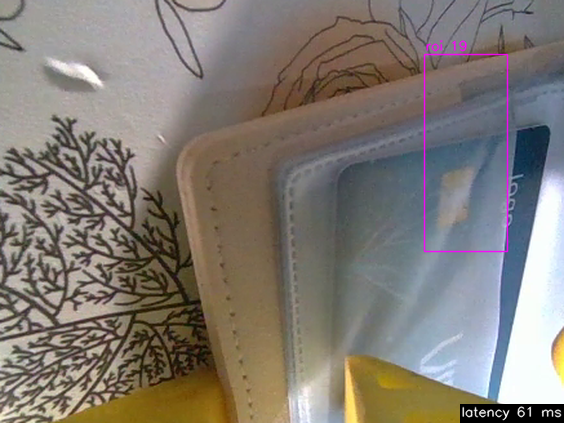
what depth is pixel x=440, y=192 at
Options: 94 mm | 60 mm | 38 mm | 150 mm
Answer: 94 mm
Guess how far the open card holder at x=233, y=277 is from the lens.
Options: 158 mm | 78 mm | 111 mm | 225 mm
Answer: 78 mm
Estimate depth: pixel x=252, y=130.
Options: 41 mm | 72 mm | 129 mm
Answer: 72 mm
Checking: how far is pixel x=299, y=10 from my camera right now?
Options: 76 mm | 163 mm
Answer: 76 mm
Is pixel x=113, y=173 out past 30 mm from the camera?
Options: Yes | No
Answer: Yes
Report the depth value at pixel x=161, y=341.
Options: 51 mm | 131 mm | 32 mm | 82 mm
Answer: 82 mm
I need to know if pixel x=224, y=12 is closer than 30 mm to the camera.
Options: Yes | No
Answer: No
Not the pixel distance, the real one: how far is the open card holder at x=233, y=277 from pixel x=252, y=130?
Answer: 23 mm
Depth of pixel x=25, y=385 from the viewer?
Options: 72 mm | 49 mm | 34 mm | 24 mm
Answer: 72 mm
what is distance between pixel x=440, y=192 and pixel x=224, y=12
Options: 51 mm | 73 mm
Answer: 51 mm
